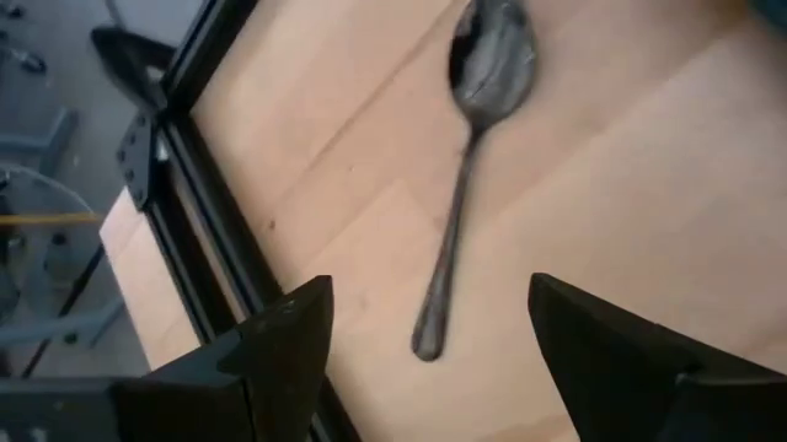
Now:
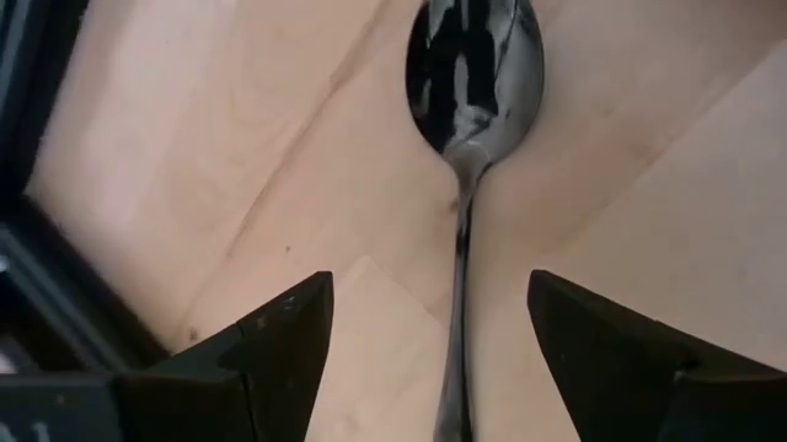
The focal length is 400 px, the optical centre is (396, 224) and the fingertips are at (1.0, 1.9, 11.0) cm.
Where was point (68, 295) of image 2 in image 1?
[201, 182]
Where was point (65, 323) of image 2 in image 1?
[195, 201]
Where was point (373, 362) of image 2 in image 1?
[387, 258]
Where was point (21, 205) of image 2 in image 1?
[186, 117]
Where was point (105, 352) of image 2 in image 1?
[213, 224]
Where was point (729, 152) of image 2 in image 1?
[654, 134]
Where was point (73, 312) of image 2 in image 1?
[203, 193]
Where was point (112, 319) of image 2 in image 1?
[223, 204]
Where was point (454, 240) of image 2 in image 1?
[457, 177]
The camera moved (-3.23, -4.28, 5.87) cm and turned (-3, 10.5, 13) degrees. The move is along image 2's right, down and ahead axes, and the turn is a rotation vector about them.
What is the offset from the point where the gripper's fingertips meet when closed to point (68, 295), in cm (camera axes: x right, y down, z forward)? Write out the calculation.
Same point in image 1: (201, 182)
Lens distortion: small
Corrected for the turn = (201, 182) rotated by (3, -10.5, -13) degrees = (92, 214)
Shift in y = 214 - 295 = -81 px
Pixels from centre = 214 - 224 = -10 px
Depth = (focal length * move down - pixels from centre * move ahead) / shift = (400 * (-4.28) - (-10) * 5.87) / (-81) = (-1712 - (-58.7)) / (-81) = -1653.3 / (-81) = 20.4 cm
Right of the camera ~ -17.0 cm
Down from the camera ~ 3.7 cm
Offset = (right, down, depth) - fingertips = (-17.0, 3.7, 20.4) - (1.0, 1.9, 11.0) = (-18.0, 1.8, 9.4) cm
If I closed now, would that point be between the fingertips? no
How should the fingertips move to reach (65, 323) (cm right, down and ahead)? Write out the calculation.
Same point in image 1: (195, 201)
Lens distortion: small
Corrected for the turn = (195, 201) rotated by (3, -10.5, -13) degrees = (90, 237)
Shift in y = 237 - 323 = -86 px
Pixels from centre = 237 - 224 = 13 px
Depth = (focal length * move down - pixels from centre * move ahead) / shift = (400 * (-4.28) - 13 * 5.87) / (-86) = (-1712 - 76.31) / (-86) = -1788.31 / (-86) = 20.8 cm
Right of the camera ~ -17.5 cm
Down from the camera ~ 5.2 cm
Offset = (right, down, depth) - fingertips = (-17.5, 5.2, 20.8) - (1.0, 1.9, 11.0) = (-18.5, 3.3, 9.8) cm
If I closed now, would that point be between the fingertips? no
